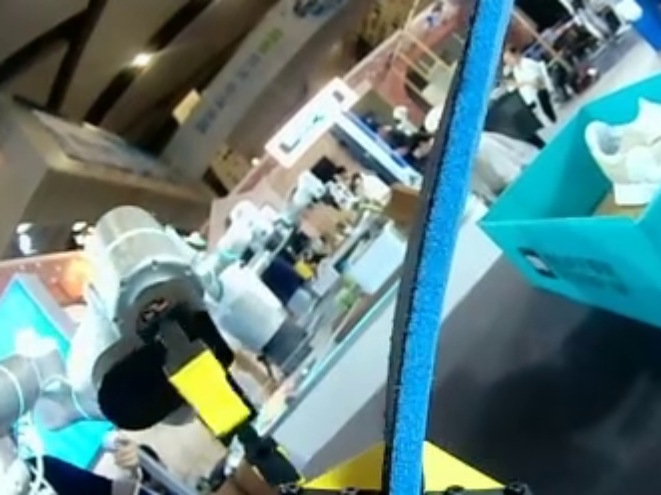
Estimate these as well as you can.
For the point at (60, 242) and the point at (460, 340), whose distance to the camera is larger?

point at (60, 242)

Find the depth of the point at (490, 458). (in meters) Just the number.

0.39

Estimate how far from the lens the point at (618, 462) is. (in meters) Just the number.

0.25

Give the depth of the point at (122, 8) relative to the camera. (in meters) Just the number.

4.39

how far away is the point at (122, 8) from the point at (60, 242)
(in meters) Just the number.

3.06

